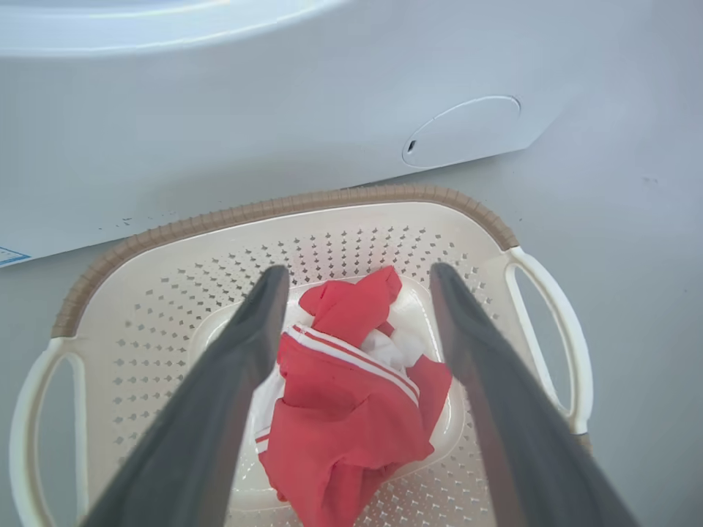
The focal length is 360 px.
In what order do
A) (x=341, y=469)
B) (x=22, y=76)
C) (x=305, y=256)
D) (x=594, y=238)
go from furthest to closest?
(x=594, y=238)
(x=305, y=256)
(x=341, y=469)
(x=22, y=76)

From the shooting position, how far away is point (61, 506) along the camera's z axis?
0.328 meters

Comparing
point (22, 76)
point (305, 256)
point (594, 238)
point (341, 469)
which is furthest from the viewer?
point (594, 238)

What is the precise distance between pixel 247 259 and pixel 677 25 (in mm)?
766

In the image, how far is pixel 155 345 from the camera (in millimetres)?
305

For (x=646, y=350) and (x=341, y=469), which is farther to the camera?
(x=646, y=350)

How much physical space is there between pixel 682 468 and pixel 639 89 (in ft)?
1.615

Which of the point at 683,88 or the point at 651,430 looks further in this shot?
the point at 683,88

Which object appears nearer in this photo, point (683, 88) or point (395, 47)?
point (395, 47)

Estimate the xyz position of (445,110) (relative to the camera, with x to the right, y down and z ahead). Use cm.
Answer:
(7.8, -12.7, 29.1)

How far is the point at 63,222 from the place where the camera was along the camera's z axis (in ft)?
1.024

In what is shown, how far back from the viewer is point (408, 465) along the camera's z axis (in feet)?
1.040

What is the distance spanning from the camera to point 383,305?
0.345 meters

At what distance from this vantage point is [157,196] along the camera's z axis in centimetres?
31.2

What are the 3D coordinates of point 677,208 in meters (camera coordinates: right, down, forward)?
(0.414, -0.069, 0.426)

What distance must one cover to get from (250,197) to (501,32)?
250mm

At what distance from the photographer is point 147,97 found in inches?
8.25

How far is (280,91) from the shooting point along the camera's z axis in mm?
230

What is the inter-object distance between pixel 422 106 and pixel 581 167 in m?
0.288

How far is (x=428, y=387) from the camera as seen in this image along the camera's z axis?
0.339 m

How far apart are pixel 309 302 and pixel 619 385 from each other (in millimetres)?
339

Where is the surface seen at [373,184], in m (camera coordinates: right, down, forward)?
(0.023, -0.087, 0.394)

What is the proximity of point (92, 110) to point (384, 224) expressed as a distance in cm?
19.9
